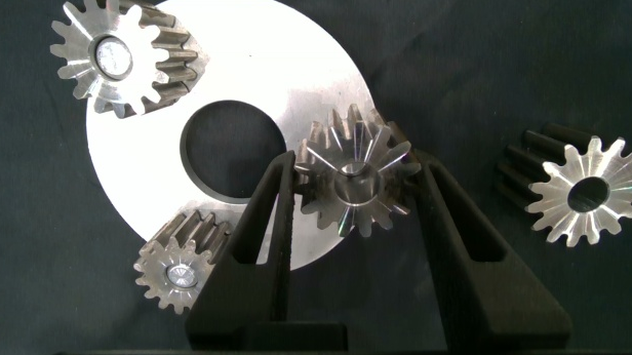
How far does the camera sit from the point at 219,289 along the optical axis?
0.231ft

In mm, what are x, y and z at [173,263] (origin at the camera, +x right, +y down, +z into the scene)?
(-62, 37, 145)

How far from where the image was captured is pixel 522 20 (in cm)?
13.7

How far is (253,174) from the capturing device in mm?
165

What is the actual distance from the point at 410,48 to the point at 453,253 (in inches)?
3.87

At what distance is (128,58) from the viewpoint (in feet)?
0.41

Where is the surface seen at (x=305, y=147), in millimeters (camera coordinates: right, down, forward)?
(-4, -10, 111)

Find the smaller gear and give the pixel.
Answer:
(354, 192)

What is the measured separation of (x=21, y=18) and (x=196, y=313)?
0.16 m

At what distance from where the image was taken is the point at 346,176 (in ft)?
0.34

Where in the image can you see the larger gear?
[583, 192]

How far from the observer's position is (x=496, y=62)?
0.14 meters

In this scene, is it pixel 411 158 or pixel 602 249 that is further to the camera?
pixel 602 249

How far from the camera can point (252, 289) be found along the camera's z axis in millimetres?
70

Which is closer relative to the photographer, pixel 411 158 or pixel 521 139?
pixel 411 158

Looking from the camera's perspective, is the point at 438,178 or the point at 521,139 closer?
the point at 438,178

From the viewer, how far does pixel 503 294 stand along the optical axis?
0.07 meters

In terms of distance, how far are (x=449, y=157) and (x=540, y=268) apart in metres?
0.09

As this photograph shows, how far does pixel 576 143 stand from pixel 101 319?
0.878 feet
